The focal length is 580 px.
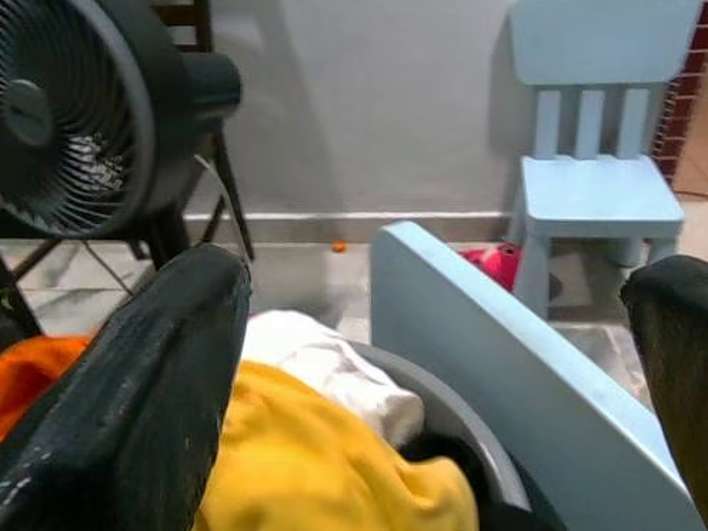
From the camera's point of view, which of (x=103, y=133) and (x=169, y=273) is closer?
(x=169, y=273)

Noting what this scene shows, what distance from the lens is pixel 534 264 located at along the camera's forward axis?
3.826 ft

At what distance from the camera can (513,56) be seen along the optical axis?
1.231m

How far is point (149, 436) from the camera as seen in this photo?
0.212 ft

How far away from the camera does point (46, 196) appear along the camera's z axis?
0.621 meters

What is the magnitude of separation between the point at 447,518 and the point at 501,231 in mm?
1271

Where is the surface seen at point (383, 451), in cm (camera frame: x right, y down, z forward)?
(1.5, 9.7, 30.5)

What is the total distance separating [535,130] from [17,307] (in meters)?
1.088

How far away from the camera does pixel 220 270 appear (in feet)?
0.300

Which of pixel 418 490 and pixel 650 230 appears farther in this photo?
pixel 650 230

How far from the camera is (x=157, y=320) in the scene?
2.87 inches

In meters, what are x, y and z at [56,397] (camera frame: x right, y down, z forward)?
(-0.031, 0.014, 0.063)

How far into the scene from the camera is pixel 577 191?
1170 mm

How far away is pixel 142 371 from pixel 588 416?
1.051ft

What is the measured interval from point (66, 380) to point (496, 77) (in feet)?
4.337

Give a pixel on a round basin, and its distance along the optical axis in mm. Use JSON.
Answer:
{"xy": [458, 420], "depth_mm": 406}

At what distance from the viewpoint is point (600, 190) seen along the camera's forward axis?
1162 mm

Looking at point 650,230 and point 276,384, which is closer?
point 276,384
